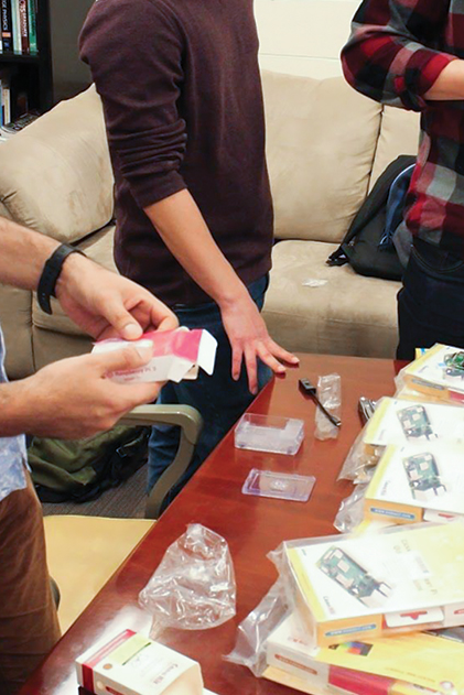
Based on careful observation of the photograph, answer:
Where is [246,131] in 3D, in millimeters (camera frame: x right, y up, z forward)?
(28, 420, 1980)

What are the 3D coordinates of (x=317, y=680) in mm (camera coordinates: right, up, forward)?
(92, -352, 1139)

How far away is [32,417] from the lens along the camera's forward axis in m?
1.16

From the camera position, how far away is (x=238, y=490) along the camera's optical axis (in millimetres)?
1510

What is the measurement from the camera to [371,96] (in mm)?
1764

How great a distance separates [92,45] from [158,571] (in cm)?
94

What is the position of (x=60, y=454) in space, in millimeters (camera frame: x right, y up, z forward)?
(-471, -290, 2877)

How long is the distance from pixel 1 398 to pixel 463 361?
0.80 metres

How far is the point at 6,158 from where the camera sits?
10.6 ft

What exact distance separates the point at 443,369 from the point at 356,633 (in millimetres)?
606

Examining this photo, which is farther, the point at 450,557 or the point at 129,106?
the point at 129,106

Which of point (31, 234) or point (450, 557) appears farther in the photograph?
point (31, 234)

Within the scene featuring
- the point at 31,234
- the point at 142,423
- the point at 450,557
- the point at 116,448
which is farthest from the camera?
the point at 116,448

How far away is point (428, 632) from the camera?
1.17 meters

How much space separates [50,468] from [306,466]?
144 cm

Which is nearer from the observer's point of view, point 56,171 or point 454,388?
point 454,388

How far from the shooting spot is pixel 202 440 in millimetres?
2165

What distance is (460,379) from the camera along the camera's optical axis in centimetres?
161

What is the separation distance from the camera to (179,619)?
1252mm

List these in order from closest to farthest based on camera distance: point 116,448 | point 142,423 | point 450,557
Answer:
point 450,557 < point 142,423 < point 116,448

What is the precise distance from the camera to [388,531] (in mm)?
1303

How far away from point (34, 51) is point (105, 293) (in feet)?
8.60

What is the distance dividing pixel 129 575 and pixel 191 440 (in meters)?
0.54
